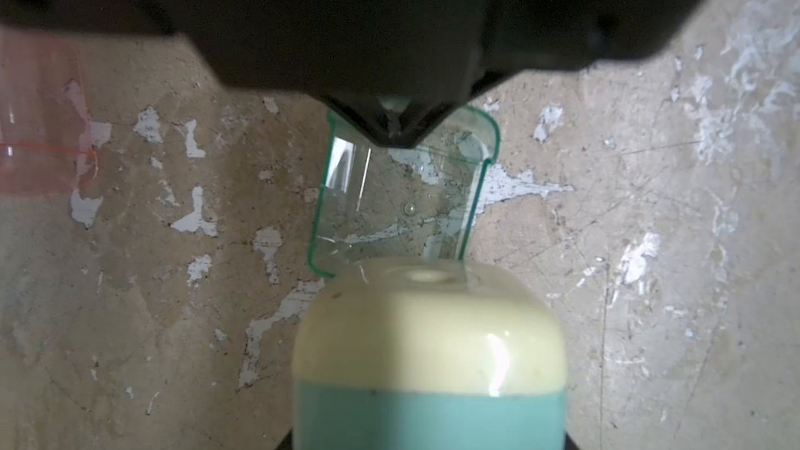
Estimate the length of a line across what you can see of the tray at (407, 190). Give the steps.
Actual size ≈ 6.6 cm
Edge pixels: (319, 195), (479, 189)
Apparent size = sqrt((479 - 319)^2 + (195 - 189)^2) = 160 px
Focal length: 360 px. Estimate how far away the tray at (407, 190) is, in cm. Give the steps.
Depth = focal length * actual size / apparent size = 360 * 6.6 / 160 = 14.8 cm
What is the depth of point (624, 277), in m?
0.14
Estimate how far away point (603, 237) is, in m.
0.14
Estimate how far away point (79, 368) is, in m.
0.17
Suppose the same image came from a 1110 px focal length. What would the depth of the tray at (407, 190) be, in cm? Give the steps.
Depth = focal length * actual size / apparent size = 1110 * 6.6 / 160 = 45.8 cm
